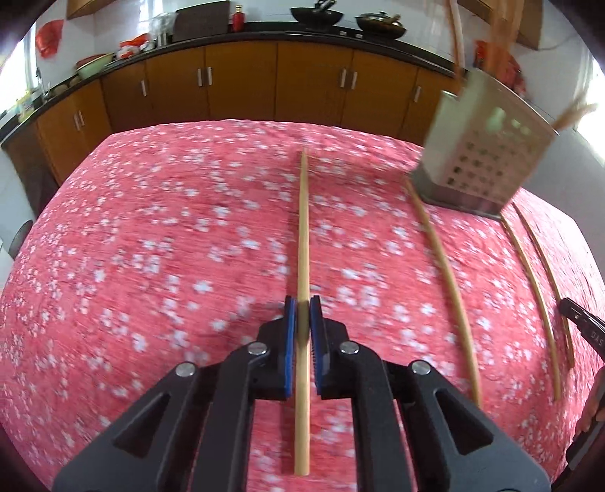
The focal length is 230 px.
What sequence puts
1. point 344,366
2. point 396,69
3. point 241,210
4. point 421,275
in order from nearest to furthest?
point 344,366
point 421,275
point 241,210
point 396,69

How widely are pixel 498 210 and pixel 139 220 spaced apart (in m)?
0.38

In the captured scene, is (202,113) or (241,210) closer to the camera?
(241,210)

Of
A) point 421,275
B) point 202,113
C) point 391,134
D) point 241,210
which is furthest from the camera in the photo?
point 391,134

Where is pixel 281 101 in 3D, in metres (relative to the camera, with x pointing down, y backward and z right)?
(-0.797, -1.089, -0.109)

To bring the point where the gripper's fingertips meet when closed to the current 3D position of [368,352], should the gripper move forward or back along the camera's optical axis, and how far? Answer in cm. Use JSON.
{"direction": "back", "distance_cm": 5.7}

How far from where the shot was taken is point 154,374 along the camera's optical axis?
95 mm

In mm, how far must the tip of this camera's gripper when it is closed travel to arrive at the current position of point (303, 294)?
8

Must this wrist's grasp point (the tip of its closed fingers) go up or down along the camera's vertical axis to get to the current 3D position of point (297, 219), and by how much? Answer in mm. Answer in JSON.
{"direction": "up", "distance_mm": 56}

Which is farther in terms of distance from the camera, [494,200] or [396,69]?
[396,69]

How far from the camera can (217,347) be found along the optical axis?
0.369 feet

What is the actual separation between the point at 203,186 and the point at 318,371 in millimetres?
179

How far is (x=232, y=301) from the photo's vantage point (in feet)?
0.43

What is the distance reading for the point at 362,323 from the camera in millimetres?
130

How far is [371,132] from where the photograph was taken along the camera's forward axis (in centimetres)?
124.7

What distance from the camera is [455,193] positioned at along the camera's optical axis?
196mm

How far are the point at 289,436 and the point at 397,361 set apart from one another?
0.07 metres

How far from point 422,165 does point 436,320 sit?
162mm

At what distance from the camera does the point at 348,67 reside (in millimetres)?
923

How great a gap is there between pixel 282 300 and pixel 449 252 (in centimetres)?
14.6

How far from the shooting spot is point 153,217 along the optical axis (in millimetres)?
163

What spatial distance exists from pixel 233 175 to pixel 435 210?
200 millimetres

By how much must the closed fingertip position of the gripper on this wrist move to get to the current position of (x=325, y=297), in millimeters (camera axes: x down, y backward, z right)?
(-4, -8, 14)

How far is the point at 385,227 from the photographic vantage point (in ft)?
0.59

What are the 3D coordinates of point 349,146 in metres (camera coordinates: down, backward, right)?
(-0.121, -0.257, 0.058)

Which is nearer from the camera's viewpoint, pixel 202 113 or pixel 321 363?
pixel 321 363

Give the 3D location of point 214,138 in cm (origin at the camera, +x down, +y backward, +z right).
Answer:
(-13.0, -24.4, -10.5)
